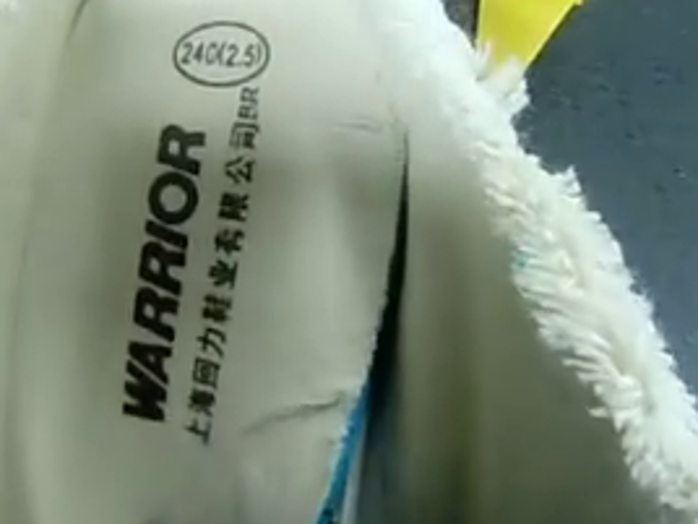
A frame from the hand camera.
(1) Find the depth of the surface at (196, 303). [mm]
Solution: 88 mm.
(2) Give an estimate of the distance between the surface at (183, 428) and the surface at (181, 520). [mm]
Solution: 17 mm.
(3) Less than 100 mm from the camera: is that where the surface at (175, 475) is?
Solution: Yes.
(4) Estimate the distance between the camera and the surface at (652, 116). [mm]
Solution: 99 mm.
(5) Tell me the distance from the camera to the surface at (423, 454). [mm]
Solution: 81 mm.
